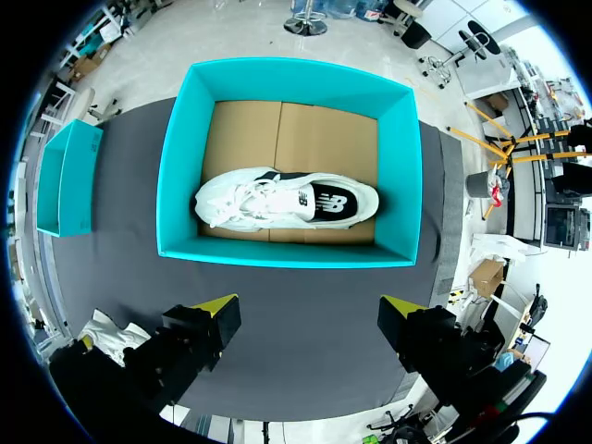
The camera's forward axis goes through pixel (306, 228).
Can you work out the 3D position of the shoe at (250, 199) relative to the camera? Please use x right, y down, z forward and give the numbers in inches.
(-3.4, -1.6, 10.4)

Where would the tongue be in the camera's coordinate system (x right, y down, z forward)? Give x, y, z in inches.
(-1.4, -1.4, 10.4)

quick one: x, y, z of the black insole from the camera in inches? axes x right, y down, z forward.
(1.7, -1.5, 12.5)

